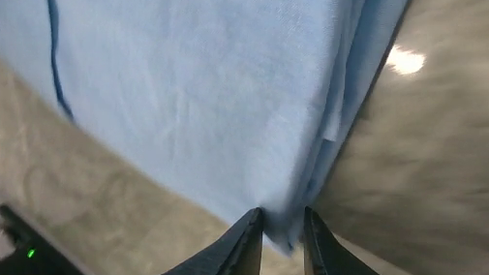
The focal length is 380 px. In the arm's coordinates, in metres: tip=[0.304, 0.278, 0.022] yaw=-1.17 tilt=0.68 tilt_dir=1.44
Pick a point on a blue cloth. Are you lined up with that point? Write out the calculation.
Blue cloth: pixel (220, 61)
Where the gripper would land if lowered straight down: (284, 216)
Error right in the picture ≈ -0.029 m
Error up in the picture ≈ 0.056 m
Picture right, in the arm's axes = (cos(yaw), sin(yaw)) = (cos(-1.17), sin(-1.17)) = (0.390, -0.921)
Picture up, in the arm's axes = (-sin(yaw), cos(yaw)) = (0.921, 0.390)
Move = error right × picture right + error up × picture up = -0.029 × (0.390, -0.921) + 0.056 × (0.921, 0.390) = (0.040, 0.049) m
Goal = tip + move = (0.304, 0.278) + (0.040, 0.049) = (0.344, 0.327) m
Length of the move = √(0.040² + 0.049²) = 0.063 m
Lined up (within 0.02 m)? 0.063 ≥ 0.02, so no
